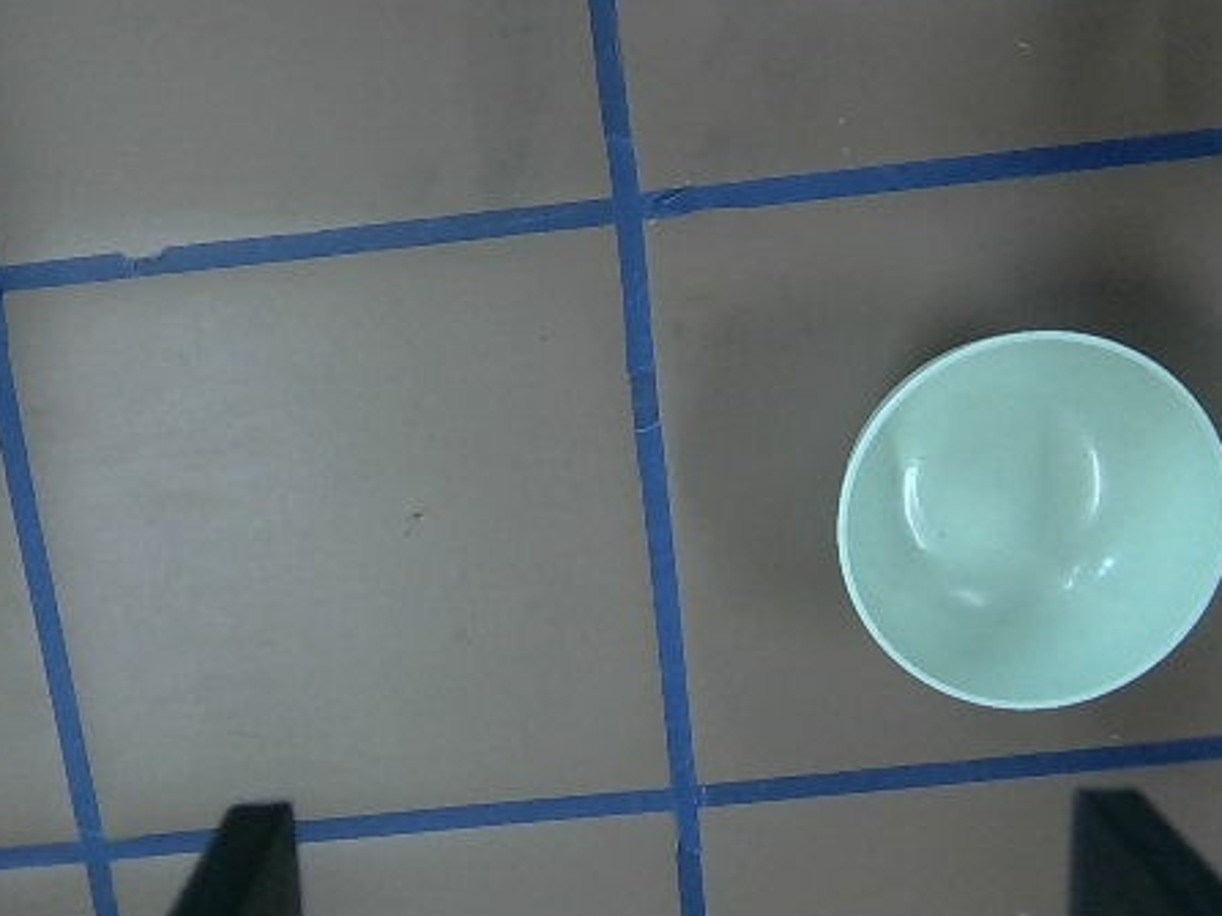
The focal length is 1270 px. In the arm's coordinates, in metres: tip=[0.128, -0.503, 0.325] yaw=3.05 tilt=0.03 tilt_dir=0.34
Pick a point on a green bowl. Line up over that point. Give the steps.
Green bowl: at (1034, 504)
Spot straight below the gripper: (636, 413)
Error right in the picture ≈ 0.150 m
Error up in the picture ≈ -0.036 m
Picture right, in the arm's axes = (cos(yaw), sin(yaw)) = (cos(3.05), sin(3.05)) = (-0.996, 0.091)
Picture up, in the arm's axes = (-sin(yaw), cos(yaw)) = (-0.091, -0.996)
Move = error right * picture right + error up * picture up = 0.150 * (-0.996, 0.091) + (-0.036) * (-0.091, -0.996) = (-0.146, 0.050) m
New position = tip + move = (0.128, -0.503) + (-0.146, 0.050) = (-0.018, -0.453) m
Length of the move = sqrt((-0.146)^2 + 0.050^2) = 0.154 m
Lined up to begin with (within 0.02 m)? 0.154 >= 0.02, so no
